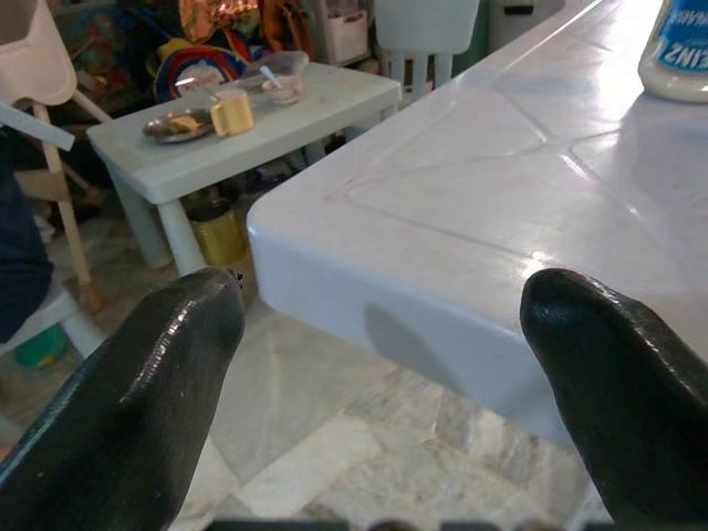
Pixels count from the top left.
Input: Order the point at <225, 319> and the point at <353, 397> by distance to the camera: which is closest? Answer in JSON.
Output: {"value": "point at <225, 319>"}
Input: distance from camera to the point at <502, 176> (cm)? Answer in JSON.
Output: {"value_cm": 20.7}
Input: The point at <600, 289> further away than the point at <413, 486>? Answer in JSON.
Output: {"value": false}
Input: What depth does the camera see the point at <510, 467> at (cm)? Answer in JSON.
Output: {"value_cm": 86.6}
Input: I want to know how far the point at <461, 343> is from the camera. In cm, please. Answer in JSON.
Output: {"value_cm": 14.8}
